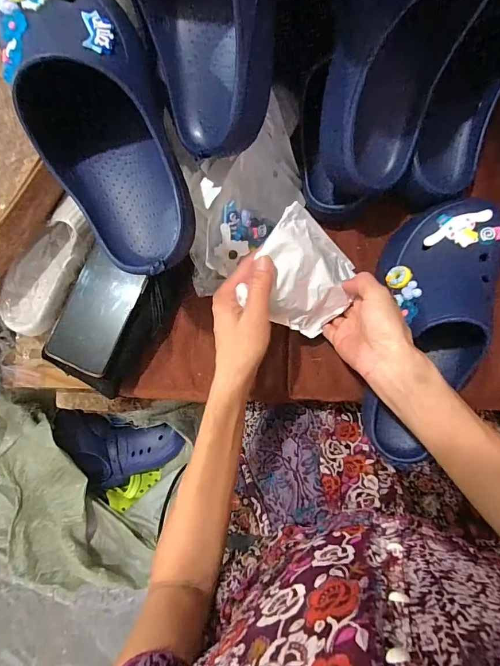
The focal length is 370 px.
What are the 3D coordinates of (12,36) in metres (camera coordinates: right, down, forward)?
(-0.198, -0.248, 0.308)

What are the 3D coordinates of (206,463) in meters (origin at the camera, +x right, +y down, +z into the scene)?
(-0.041, 0.123, 0.345)

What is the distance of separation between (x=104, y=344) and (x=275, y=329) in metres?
0.20

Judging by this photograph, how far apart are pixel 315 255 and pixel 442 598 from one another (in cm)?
28.4

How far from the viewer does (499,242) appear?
377 millimetres

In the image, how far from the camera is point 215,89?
34.0 centimetres

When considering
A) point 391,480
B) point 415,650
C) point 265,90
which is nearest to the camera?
point 415,650

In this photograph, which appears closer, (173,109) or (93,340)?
(173,109)

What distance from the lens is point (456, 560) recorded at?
296mm

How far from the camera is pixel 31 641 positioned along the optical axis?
1.25 m

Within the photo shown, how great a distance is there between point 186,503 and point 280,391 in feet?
0.56

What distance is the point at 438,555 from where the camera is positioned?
0.30m

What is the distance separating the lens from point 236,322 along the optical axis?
33.2 cm

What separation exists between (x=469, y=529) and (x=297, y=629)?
11.56 inches

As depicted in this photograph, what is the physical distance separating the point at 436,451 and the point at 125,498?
0.92 meters

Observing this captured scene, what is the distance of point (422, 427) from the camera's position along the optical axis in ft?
1.10

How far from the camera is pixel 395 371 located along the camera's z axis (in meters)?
0.33

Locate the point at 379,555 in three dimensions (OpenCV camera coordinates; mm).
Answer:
(101, 176, 294)

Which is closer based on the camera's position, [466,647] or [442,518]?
[466,647]

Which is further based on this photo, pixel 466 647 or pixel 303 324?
pixel 303 324

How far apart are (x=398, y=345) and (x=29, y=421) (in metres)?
0.86

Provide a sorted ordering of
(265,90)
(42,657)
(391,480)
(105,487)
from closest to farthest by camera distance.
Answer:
1. (265,90)
2. (391,480)
3. (105,487)
4. (42,657)

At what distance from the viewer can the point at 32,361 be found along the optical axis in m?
0.51
